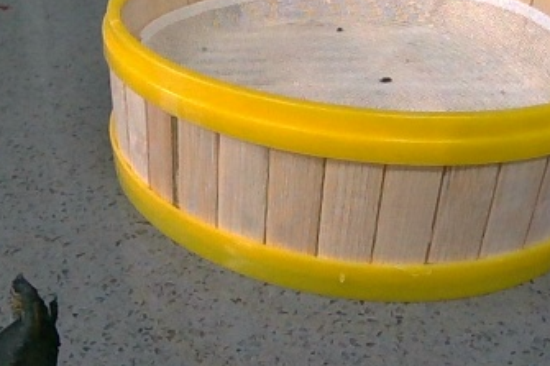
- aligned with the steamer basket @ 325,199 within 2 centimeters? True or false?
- false
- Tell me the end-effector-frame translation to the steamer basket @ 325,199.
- 1.0 centimeters right; 3.3 centimeters down; 9.5 centimeters forward
